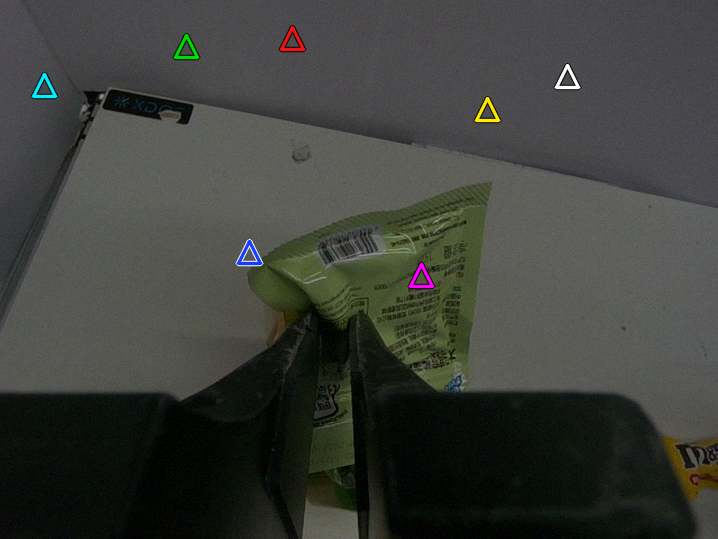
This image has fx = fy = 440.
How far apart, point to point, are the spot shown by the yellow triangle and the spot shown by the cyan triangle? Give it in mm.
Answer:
Approximately 538 millimeters.
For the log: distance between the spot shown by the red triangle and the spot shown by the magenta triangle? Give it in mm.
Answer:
About 438 millimeters.
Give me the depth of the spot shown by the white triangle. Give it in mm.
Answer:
Roughly 489 millimeters.
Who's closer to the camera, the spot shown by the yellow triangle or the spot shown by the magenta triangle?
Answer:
The spot shown by the magenta triangle is closest.
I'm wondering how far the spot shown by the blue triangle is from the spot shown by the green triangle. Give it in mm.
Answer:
Around 251 millimeters, point to point.
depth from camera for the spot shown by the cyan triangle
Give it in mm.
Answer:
Depth: 518 millimeters.
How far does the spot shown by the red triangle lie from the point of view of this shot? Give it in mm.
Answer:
I'd say 489 millimeters.
